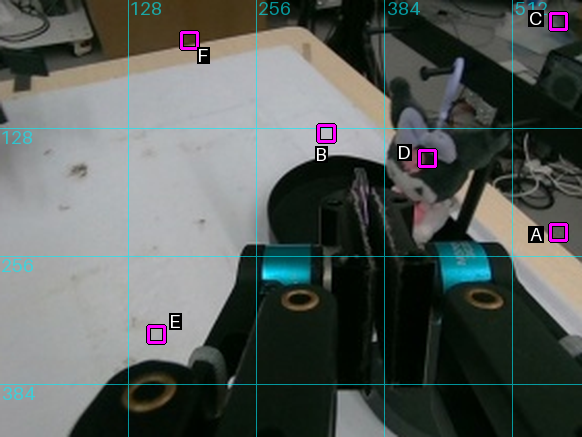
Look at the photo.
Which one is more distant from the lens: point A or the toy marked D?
point A
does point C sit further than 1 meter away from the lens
Yes
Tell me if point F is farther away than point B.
Yes
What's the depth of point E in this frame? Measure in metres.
0.36
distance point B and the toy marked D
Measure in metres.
0.23
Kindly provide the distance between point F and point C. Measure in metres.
1.80
